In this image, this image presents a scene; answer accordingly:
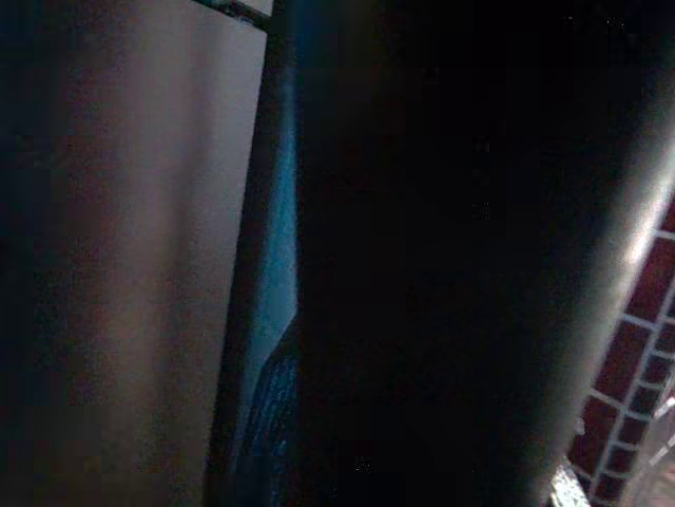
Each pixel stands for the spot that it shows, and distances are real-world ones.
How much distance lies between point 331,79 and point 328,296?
0.033m

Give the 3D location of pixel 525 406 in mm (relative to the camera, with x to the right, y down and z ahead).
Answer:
(31, 26, 70)

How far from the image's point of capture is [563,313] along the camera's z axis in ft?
0.220

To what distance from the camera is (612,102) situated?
0.197ft

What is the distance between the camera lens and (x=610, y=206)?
0.064 m

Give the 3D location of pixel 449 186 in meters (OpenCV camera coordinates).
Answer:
(0.017, -0.009, 0.064)

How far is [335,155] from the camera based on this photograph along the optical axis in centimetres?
6.6

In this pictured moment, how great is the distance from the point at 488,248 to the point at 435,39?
0.103 feet

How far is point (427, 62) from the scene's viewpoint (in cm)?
6.2

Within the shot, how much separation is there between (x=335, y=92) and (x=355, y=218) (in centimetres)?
1.9

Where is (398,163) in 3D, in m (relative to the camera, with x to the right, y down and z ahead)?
(0.009, -0.013, 0.065)

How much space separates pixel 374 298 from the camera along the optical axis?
2.72 inches

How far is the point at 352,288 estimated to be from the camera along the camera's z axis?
0.069 meters

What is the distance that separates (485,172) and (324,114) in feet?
0.084

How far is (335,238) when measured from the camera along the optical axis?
6.8 centimetres

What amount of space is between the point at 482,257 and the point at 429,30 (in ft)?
0.111

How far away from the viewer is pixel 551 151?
6.2cm
